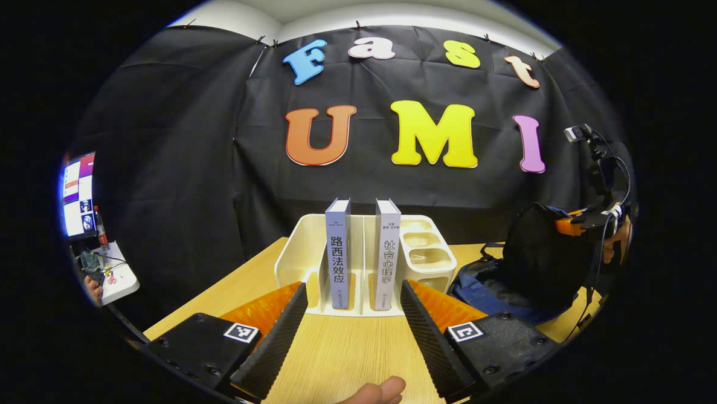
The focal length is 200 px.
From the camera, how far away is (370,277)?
18.21 inches

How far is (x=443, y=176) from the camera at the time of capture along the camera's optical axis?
2.123ft

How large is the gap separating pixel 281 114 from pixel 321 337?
85.9 centimetres

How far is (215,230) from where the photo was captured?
62.8 centimetres

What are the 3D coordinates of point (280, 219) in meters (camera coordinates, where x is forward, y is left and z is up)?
(0.751, 0.327, -0.081)

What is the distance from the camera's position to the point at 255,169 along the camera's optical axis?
2.323ft

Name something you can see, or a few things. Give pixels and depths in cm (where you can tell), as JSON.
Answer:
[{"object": "blue schoolbag", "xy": [499, 288], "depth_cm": 32.2}, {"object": "white bookshelf", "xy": [297, 254], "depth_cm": 40.4}, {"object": "wooden table", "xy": [342, 360]}]

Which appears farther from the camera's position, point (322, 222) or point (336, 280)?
point (322, 222)

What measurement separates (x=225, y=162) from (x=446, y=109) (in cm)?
94.8

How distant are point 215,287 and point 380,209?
45.5 centimetres

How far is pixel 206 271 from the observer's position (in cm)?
56.2

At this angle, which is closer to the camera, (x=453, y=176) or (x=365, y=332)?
(x=365, y=332)

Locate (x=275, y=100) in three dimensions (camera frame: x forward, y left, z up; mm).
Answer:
(683, 365, 517)

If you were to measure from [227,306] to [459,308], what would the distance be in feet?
1.420

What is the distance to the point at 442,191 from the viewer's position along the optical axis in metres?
0.652

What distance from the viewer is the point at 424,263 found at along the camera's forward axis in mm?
361

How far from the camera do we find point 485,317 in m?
0.066
